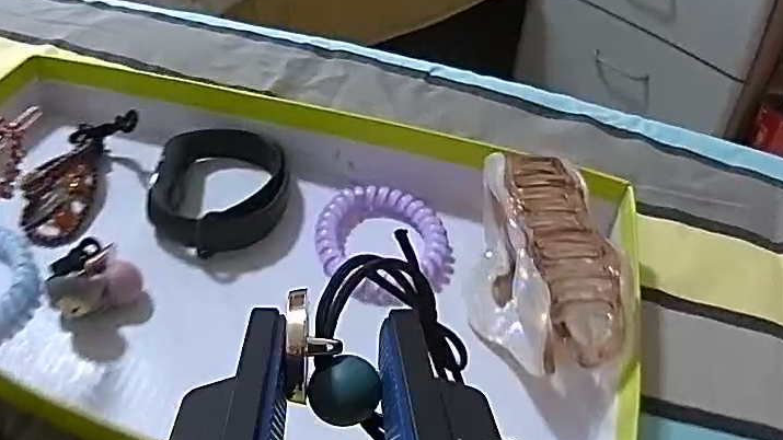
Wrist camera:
Does the teal bead at column 346, row 388 need a smaller clear spot on the shelf than the black wristband before the robot sets it down?
Answer: Yes
Would you advise leaving a smaller empty area for the teal bead at column 346, row 388 than for the black wristband on a desk?
Answer: Yes
The black wristband would fall on which page of a book spread, right or left, if the image is printed as-is?
Answer: Left
If a cord tied at the lens exactly reached the black wristband, would it be too short for the teal bead at column 346, row 388?
Answer: No
